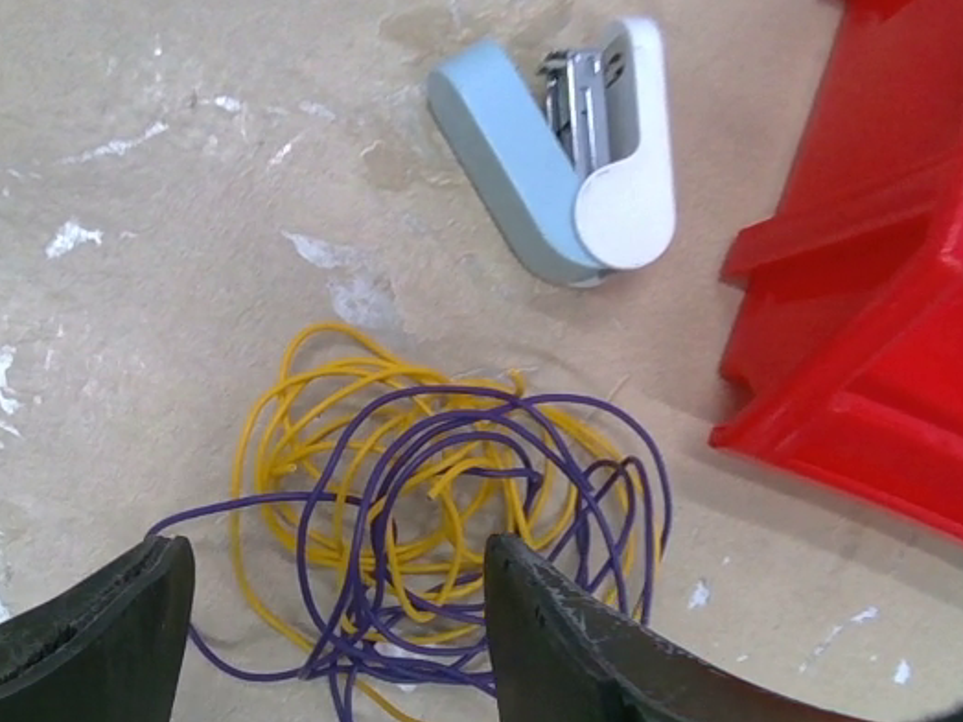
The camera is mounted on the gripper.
Is the red bin at (936, 352) more or less of a hazard to an arm working on the right side of the view than to one on the left?
A. more B. less
=> A
To grab the blue-and-white clip, should the operator jog the gripper to the left or right, as seen in the camera image?
A. right B. left
=> A
To move the red bin at (936, 352) toward the middle of the image, do I slide it right or left?
A. right B. left
=> B
